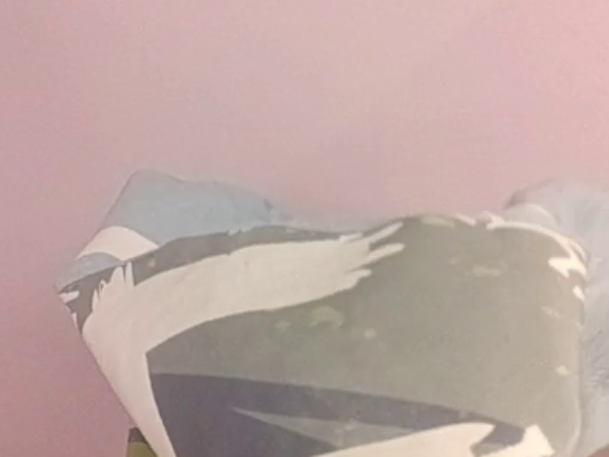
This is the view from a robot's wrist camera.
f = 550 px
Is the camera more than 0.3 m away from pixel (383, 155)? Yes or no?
Yes.
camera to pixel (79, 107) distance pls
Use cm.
The depth is 51.3 cm.
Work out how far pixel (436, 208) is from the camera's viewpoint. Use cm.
I'd say 58.9 cm.
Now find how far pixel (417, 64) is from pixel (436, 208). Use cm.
Close to 15.8 cm.
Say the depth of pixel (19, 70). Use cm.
Close to 49.5 cm.
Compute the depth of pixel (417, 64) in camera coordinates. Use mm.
Pixel (417, 64) sits about 556 mm away.
